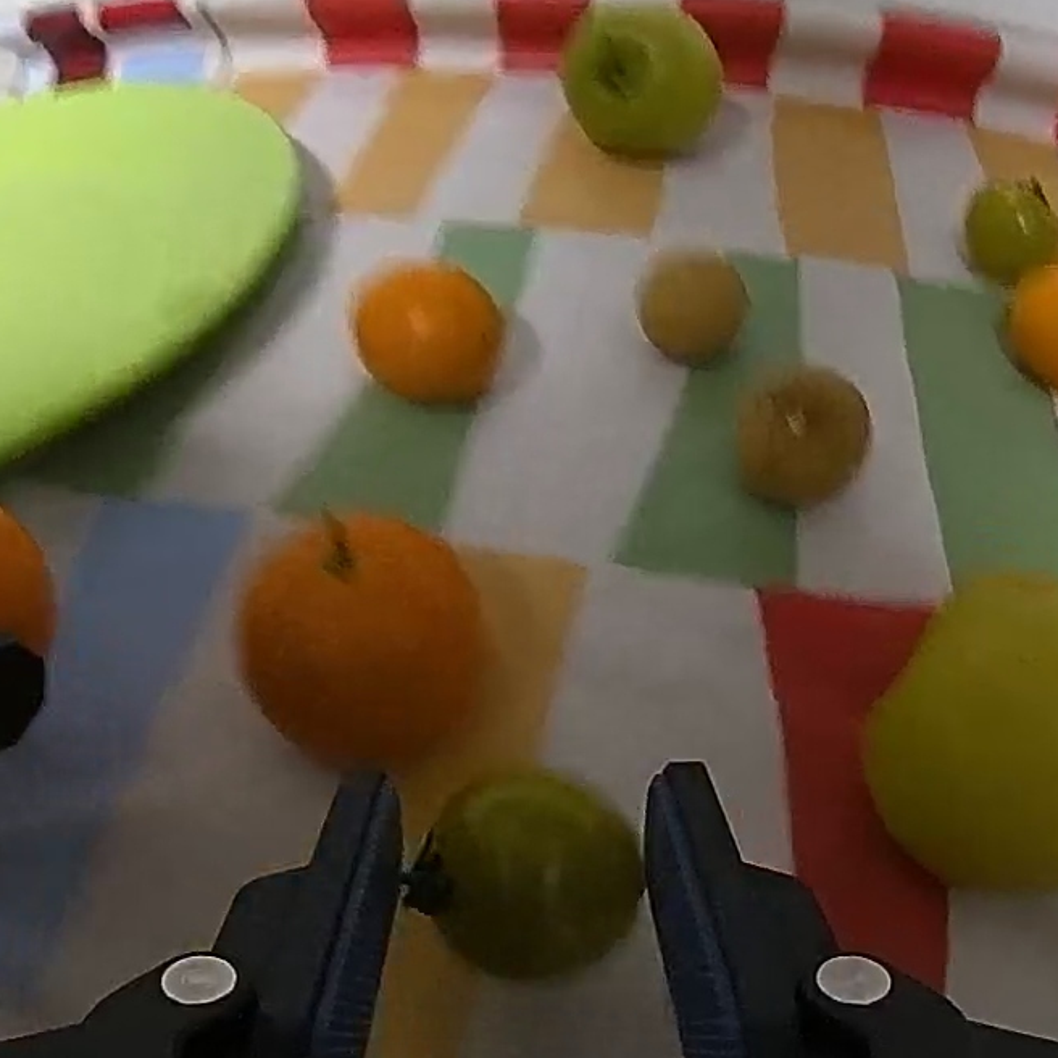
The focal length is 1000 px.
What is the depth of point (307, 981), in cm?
7.5
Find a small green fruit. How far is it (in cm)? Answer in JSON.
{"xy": [534, 873], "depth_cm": 11.1}
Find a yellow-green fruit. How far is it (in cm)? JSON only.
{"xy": [1026, 733], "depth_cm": 11.8}
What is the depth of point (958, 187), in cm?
28.4
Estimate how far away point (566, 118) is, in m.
0.316
